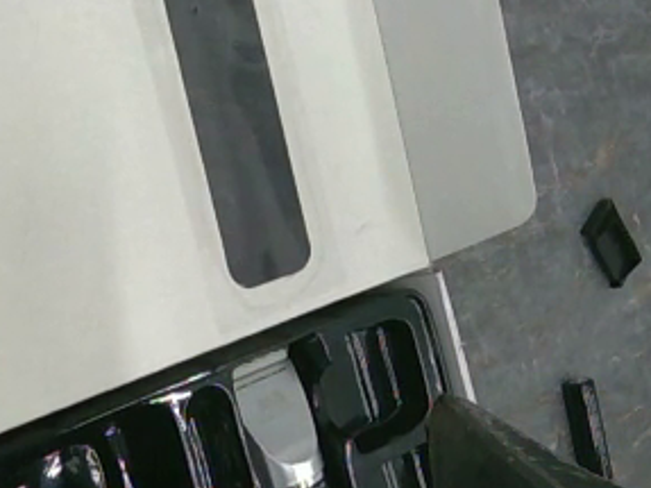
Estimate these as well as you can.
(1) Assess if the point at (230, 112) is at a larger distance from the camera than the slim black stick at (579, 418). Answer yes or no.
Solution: No
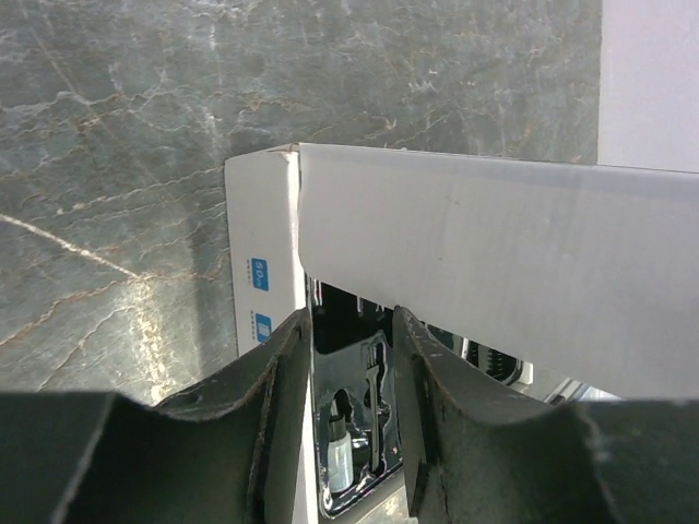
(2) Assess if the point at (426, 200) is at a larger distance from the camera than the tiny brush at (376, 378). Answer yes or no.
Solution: No
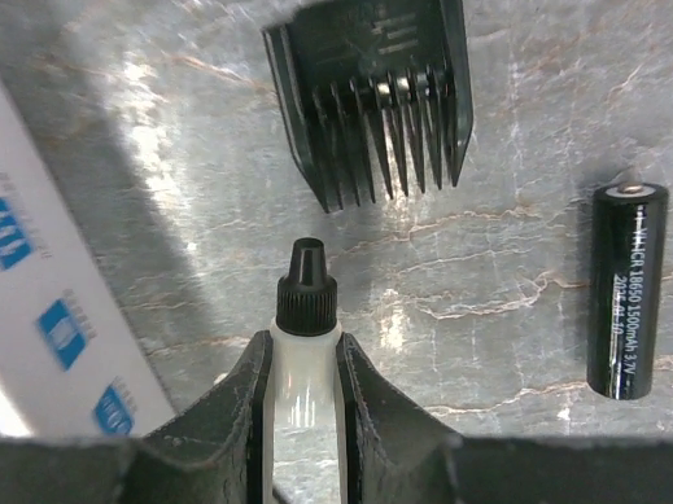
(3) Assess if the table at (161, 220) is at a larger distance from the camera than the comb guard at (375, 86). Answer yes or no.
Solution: Yes
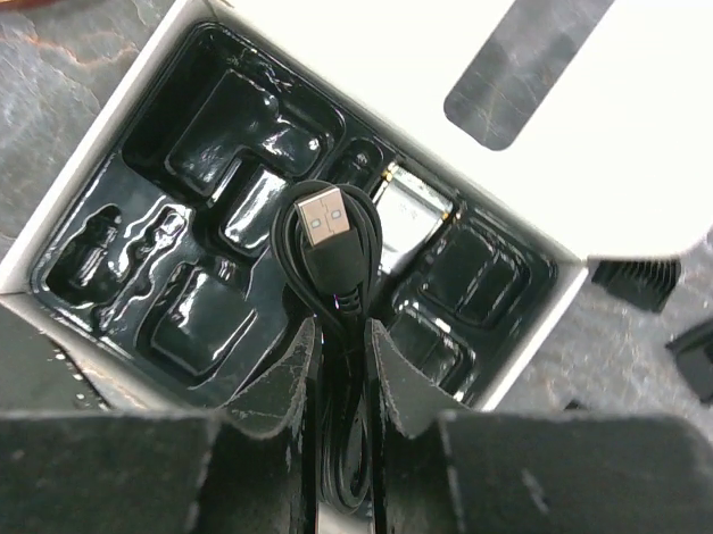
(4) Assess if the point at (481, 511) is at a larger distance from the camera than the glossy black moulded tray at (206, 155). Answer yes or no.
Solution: No
